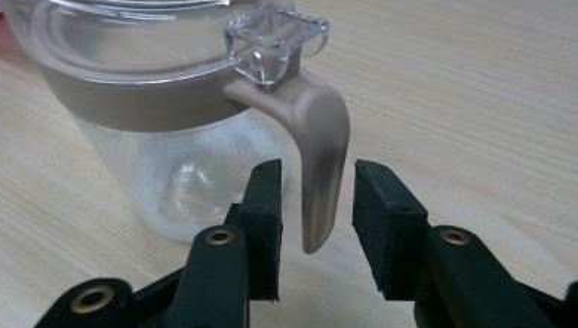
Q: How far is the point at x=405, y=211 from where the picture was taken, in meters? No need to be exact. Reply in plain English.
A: From where the picture was taken, the point at x=405, y=211 is about 0.07 m away.
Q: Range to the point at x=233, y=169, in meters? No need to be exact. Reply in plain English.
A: Measured from the camera, the point at x=233, y=169 is 0.16 m away.
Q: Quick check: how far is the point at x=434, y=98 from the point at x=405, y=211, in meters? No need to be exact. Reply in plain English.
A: The straight-line distance between the point at x=434, y=98 and the point at x=405, y=211 is 0.17 m.
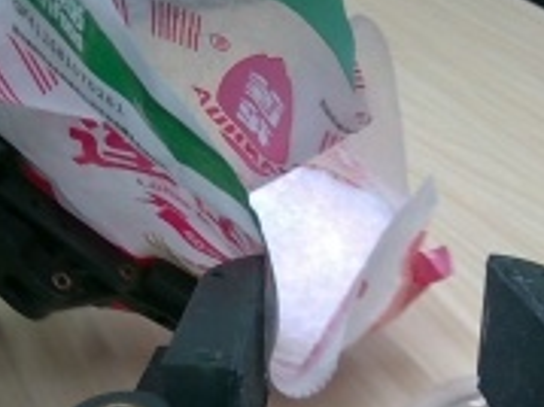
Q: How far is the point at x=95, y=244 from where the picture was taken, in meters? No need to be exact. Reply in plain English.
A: From where the picture was taken, the point at x=95, y=244 is about 0.20 m away.
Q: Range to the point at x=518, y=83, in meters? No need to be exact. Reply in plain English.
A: Measured from the camera, the point at x=518, y=83 is 0.49 m away.
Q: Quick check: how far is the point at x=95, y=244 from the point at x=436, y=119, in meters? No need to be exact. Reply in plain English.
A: The straight-line distance between the point at x=95, y=244 and the point at x=436, y=119 is 0.30 m.
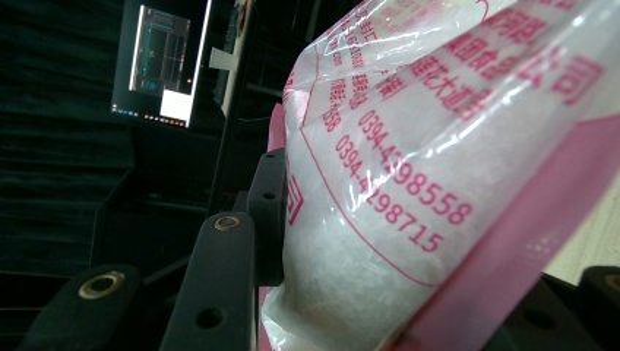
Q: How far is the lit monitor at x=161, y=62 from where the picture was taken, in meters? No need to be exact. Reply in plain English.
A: From where the picture was taken, the lit monitor at x=161, y=62 is about 1.54 m away.
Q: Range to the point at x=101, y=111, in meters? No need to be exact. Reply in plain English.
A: Measured from the camera, the point at x=101, y=111 is 1.90 m away.
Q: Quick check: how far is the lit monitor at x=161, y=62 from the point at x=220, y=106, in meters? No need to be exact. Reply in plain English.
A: The straight-line distance between the lit monitor at x=161, y=62 and the point at x=220, y=106 is 0.35 m.
